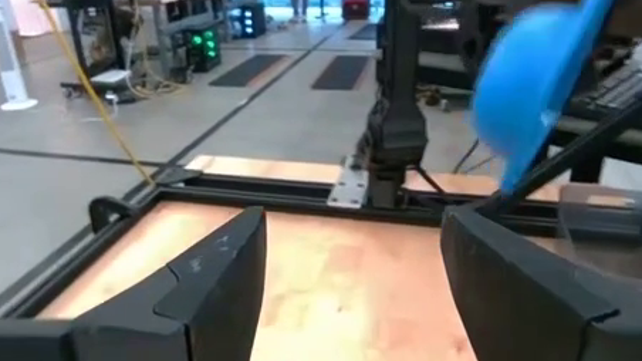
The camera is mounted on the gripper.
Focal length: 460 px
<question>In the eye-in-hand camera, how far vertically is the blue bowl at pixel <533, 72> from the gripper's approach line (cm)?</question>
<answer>3 centimetres up.</answer>
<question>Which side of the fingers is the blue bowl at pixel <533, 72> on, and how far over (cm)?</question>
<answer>6 centimetres to the right.</answer>
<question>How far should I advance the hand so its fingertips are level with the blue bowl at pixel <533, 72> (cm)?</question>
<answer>Approx. 5 centimetres.</answer>
